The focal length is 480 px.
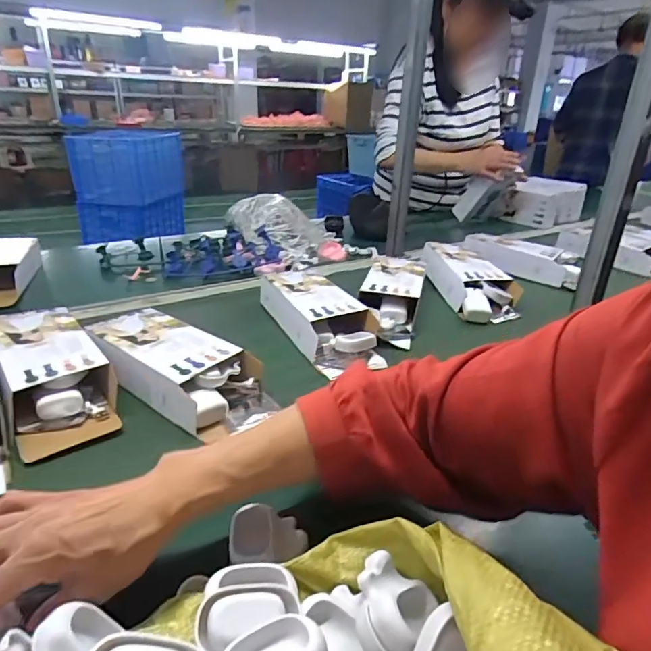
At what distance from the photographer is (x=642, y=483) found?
0.242m

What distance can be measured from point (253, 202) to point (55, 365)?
0.656 metres

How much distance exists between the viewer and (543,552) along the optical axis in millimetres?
449

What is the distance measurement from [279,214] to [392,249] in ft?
0.874

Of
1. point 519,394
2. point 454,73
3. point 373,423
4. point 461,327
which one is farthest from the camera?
point 454,73

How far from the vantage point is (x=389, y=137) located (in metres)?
1.310

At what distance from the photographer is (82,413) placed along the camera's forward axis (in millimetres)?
523

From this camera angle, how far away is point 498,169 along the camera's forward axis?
4.036 feet

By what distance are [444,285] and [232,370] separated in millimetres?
464

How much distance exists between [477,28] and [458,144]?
28.9 centimetres

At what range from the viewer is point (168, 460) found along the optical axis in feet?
1.167

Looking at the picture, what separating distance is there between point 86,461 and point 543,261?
2.876 feet

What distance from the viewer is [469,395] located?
328 millimetres

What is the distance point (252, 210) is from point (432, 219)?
2.217 feet

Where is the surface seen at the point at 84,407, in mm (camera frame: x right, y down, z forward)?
(-264, 90, 523)

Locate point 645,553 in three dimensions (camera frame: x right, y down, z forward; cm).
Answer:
(16.1, 11.5, 24.0)

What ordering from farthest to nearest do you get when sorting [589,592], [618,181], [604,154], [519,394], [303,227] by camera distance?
[604,154], [303,227], [618,181], [589,592], [519,394]

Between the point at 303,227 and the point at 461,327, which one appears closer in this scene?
the point at 461,327

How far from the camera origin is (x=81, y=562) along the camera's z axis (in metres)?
0.291

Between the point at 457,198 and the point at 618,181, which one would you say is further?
the point at 457,198

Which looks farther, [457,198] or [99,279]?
[457,198]

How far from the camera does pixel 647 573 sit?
0.783ft

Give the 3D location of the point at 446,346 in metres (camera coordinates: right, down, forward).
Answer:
(0.204, 0.035, 0.804)
